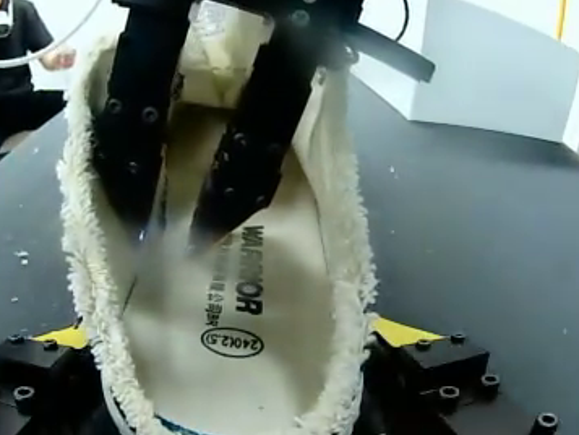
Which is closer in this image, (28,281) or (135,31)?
(135,31)

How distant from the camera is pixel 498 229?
0.648 ft

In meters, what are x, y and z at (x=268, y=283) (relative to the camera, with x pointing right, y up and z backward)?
(-0.007, -0.022, -0.115)

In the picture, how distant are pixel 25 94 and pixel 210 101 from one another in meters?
1.312

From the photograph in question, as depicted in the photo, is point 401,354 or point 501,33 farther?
point 501,33

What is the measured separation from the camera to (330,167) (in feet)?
0.325

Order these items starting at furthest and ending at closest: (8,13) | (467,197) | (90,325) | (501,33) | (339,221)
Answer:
(8,13)
(501,33)
(467,197)
(339,221)
(90,325)

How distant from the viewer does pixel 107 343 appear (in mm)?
69

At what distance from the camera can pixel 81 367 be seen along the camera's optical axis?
0.070 metres

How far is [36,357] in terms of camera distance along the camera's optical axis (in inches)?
2.32

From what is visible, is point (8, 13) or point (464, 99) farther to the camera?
point (8, 13)

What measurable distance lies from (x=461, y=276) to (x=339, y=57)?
12.6 cm

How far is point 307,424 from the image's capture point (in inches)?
2.63

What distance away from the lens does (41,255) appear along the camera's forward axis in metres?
0.139

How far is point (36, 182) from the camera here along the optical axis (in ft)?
0.625

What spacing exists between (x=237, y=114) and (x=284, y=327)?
0.067 metres

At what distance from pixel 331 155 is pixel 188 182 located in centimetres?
7.7

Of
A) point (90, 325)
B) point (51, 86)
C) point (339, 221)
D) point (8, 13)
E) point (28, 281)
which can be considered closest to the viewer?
point (90, 325)

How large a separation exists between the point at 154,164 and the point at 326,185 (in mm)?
55

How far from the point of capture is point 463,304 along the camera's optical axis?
146 mm

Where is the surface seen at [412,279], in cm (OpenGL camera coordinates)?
(6.0, -3.0, -15.7)

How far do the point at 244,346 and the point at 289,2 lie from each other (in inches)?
3.85

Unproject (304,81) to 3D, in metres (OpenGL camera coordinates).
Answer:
(0.005, 0.040, -0.097)
